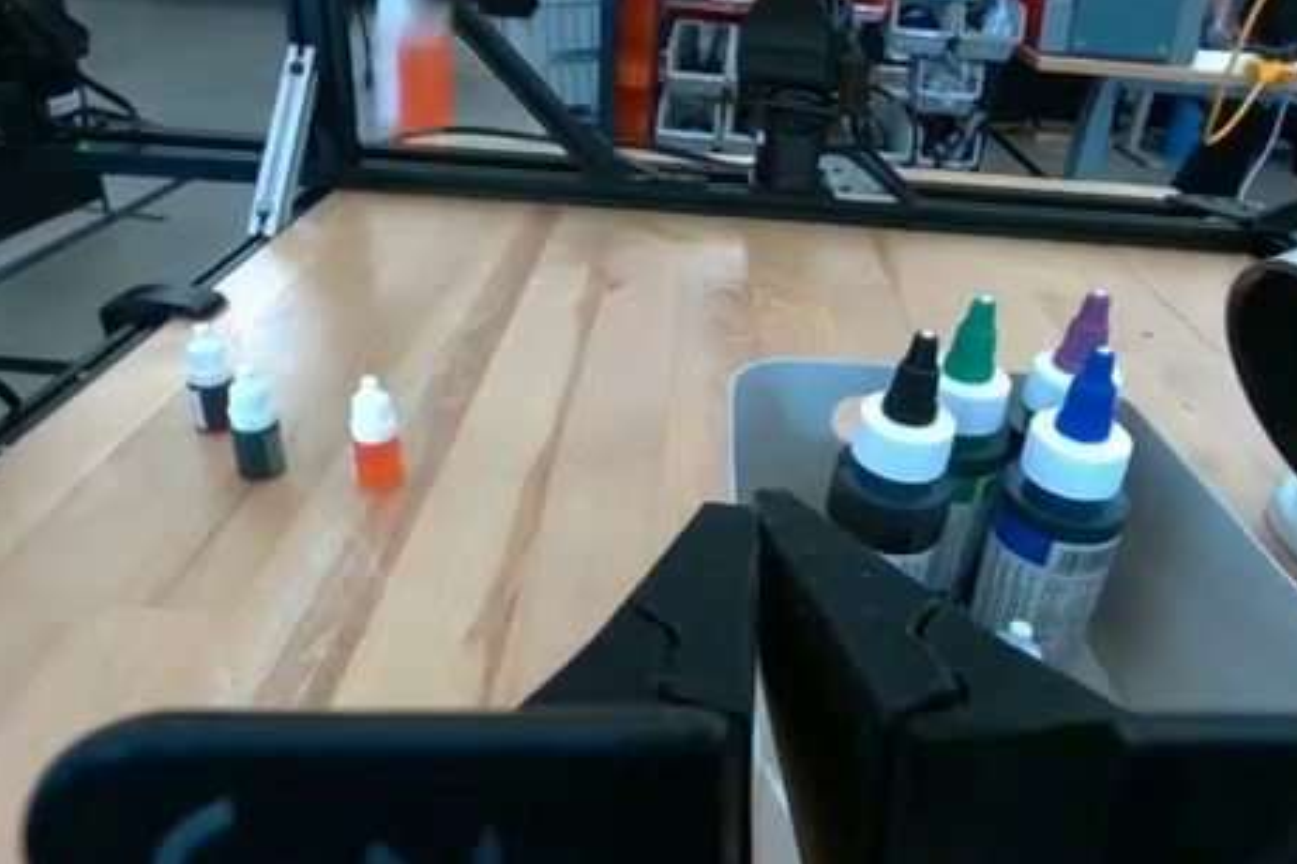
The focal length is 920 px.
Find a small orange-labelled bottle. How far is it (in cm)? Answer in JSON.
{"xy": [381, 465], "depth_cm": 36.8}
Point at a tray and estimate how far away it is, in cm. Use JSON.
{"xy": [1211, 634], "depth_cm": 25.7}
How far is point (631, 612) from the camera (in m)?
0.074
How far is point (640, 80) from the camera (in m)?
2.374
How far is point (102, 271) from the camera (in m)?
2.530
